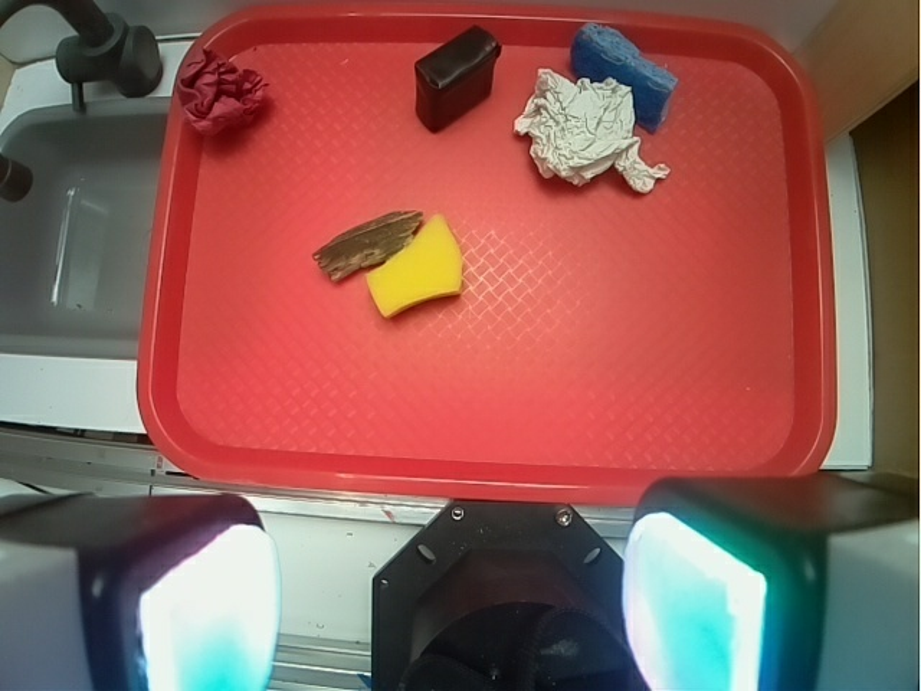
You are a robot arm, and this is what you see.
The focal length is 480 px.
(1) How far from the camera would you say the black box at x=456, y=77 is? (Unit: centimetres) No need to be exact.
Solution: Around 26 centimetres.
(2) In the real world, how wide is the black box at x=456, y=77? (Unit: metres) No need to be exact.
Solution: Around 0.06 metres.
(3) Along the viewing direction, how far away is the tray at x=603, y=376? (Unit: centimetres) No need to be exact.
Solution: Around 28 centimetres.
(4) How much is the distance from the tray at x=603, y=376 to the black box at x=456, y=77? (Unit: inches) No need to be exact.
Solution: Around 8 inches.
